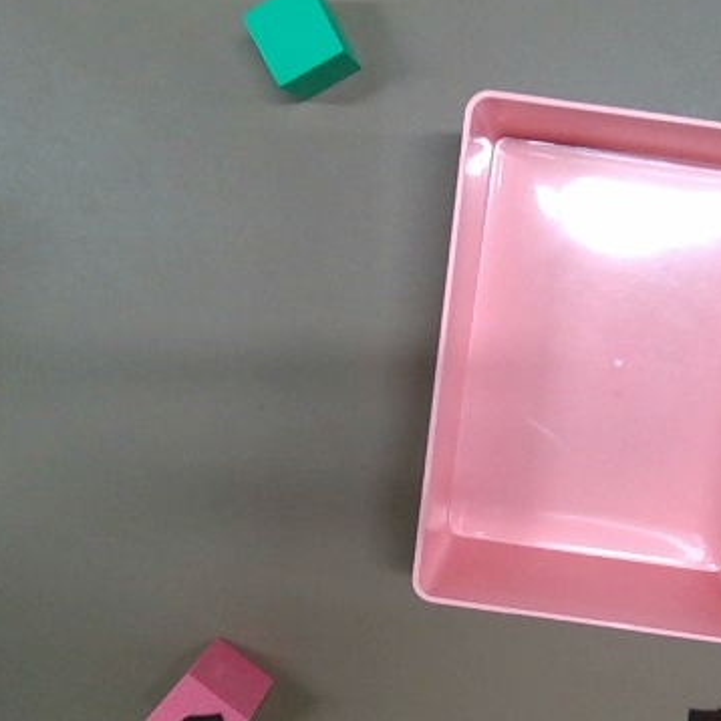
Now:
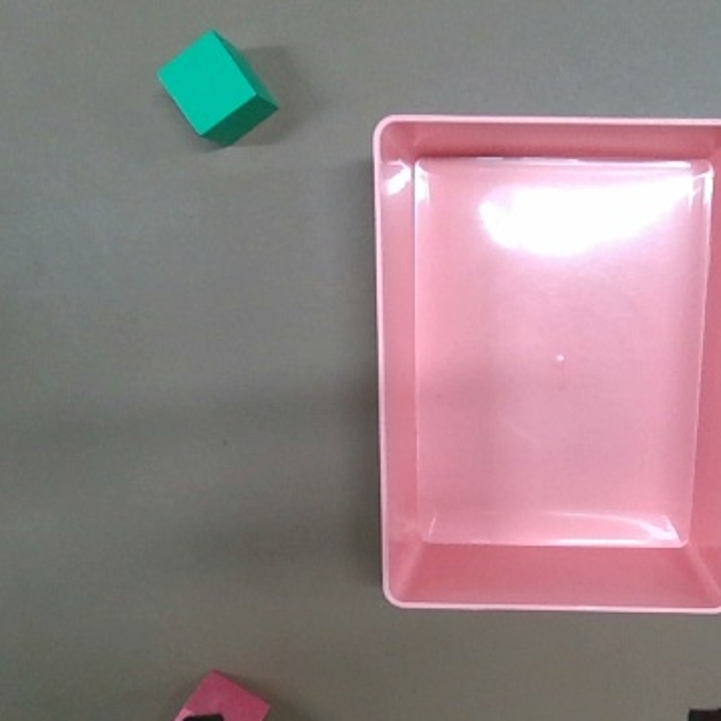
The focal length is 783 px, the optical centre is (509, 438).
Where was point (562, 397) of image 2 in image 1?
[616, 403]
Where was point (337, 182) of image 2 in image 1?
[412, 152]
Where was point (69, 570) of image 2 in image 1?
[85, 518]
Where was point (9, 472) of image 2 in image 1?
[36, 410]
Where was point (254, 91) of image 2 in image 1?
[341, 47]
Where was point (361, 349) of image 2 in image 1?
[414, 328]
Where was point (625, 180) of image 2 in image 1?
[711, 187]
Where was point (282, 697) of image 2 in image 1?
[287, 674]
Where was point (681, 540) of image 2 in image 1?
[716, 565]
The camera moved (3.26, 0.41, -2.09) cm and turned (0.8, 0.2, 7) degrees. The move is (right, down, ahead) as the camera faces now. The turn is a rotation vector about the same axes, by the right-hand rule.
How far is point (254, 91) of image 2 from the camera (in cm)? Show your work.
Same point in image 1: (341, 47)
Lens distortion: small
Without the rotation = (341, 47) rotated by (-0.8, -0.2, -7) degrees = (294, 84)
Parallax in x = 294 - 254 = 40 px
Pixels from centre = 294 - 509 = -215 px
Depth = (focal length · move right - pixels from centre · move ahead) / parallax = (783 · 3.26 - (-215) · (-2.09)) / 40 = (2552.58 - 449.35) / 40 = 2103.23 / 40 = 52.6 cm
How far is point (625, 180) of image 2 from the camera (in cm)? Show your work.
Same point in image 1: (711, 187)
Lens distortion: small
Without the rotation = (711, 187) rotated by (-0.8, -0.2, -7) degrees = (676, 177)
Parallax in x = 676 - 625 = 51 px
Pixels from centre = 676 - 509 = 167 px
Depth = (focal length · move right - pixels from centre · move ahead) / parallax = (783 · 3.26 - 167 · (-2.09)) / 51 = (2552.58 - (-349.03)) / 51 = 2901.61 / 51 = 56.9 cm
